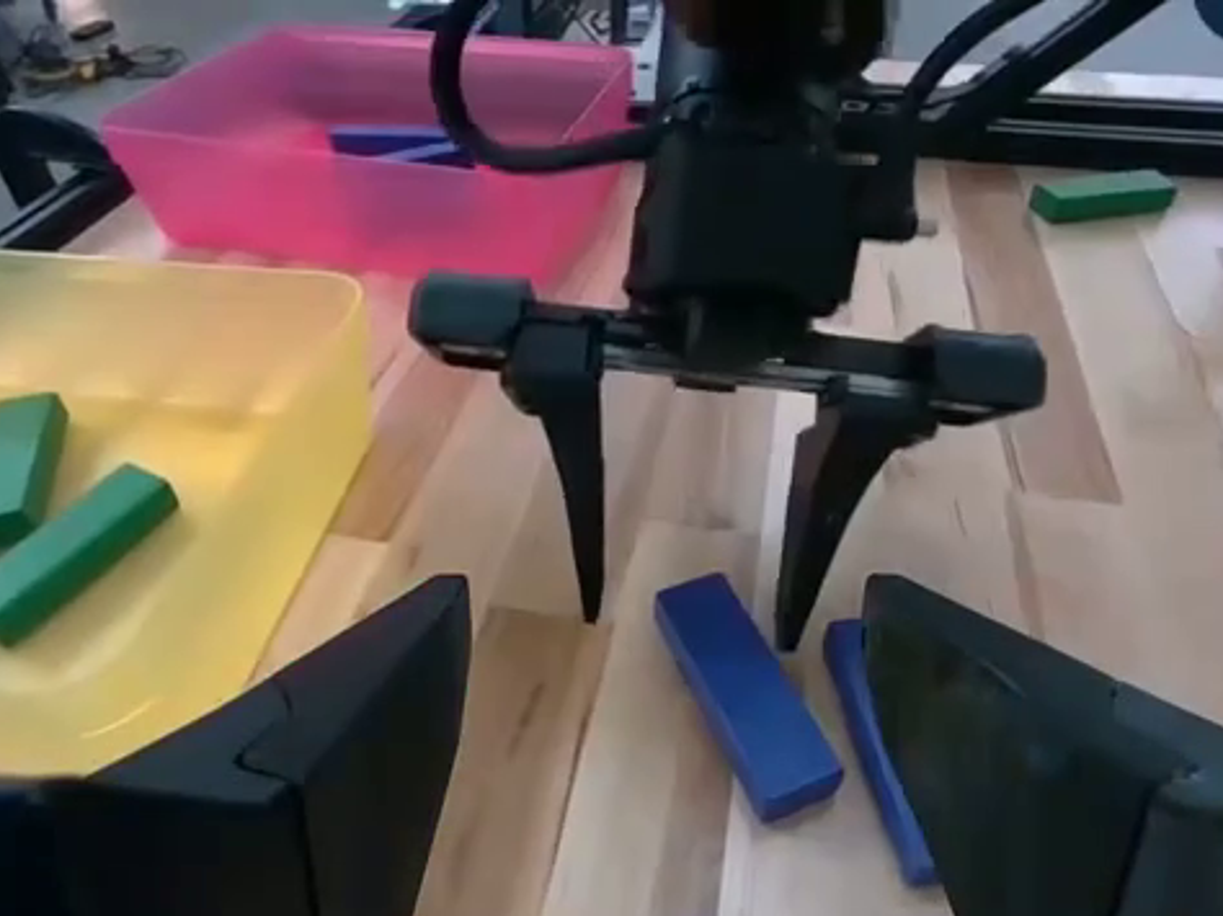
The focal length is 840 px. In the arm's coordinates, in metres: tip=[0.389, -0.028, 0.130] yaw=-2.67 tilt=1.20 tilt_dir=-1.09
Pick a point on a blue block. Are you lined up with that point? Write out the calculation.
Blue block: pixel (762, 723)
Going straight down, the gripper lands: below the image
Error right in the image ≈ 0.032 m
Error up in the image ≈ 0.060 m
Image right, in the arm's axes = (cos(yaw), sin(yaw)) = (cos(-2.67), sin(-2.67)) = (-0.891, -0.454)
Image up, in the arm's axes = (-sin(yaw), cos(yaw)) = (0.454, -0.891)
Move = error right × image right + error up × image up = 0.032 × (-0.891, -0.454) + 0.060 × (0.454, -0.891) = (-0.001, -0.068) m
New position = tip + move = (0.389, -0.028) + (-0.001, -0.068) = (0.388, -0.096) m
Distance to move = √((-0.001)² + (-0.068)²) = 0.068 m
Lined up (within 0.02 m)? 0.068 ≥ 0.02, so no
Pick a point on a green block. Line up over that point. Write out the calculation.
Green block: pixel (68, 553)
Going straight down, the gripper lands: below the image
Error right in the image ≈ -0.197 m
Error up in the image ≈ 0.126 m
Image right, in the arm's axes = (cos(yaw), sin(yaw)) = (cos(-2.67), sin(-2.67)) = (-0.891, -0.454)
Image up, in the arm's axes = (-sin(yaw), cos(yaw)) = (0.454, -0.891)
Move = error right × image right + error up × image up = -0.197 × (-0.891, -0.454) + 0.126 × (0.454, -0.891) = (0.233, -0.023) m
New position = tip + move = (0.389, -0.028) + (0.233, -0.023) = (0.622, -0.051) m
Distance to move = √(0.233² + (-0.023)²) = 0.234 m
Lined up already (within 0.02 m)? 0.234 ≥ 0.02, so no
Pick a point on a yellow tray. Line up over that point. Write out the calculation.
Yellow tray: pixel (194, 357)
Going straight down, the gripper lands: below the image
Error right in the image ≈ -0.191 m
Error up in the image ≈ 0.235 m
Image right, in the arm's axes = (cos(yaw), sin(yaw)) = (cos(-2.67), sin(-2.67)) = (-0.891, -0.454)
Image up, in the arm's axes = (-sin(yaw), cos(yaw)) = (0.454, -0.891)
Move = error right × image right + error up × image up = -0.191 × (-0.891, -0.454) + 0.235 × (0.454, -0.891) = (0.277, -0.123) m
New position = tip + move = (0.389, -0.028) + (0.277, -0.123) = (0.666, -0.151) m
Distance to move = √(0.277² + (-0.123)²) = 0.303 m
Lined up already (within 0.02 m)? 0.303 ≥ 0.02, so no
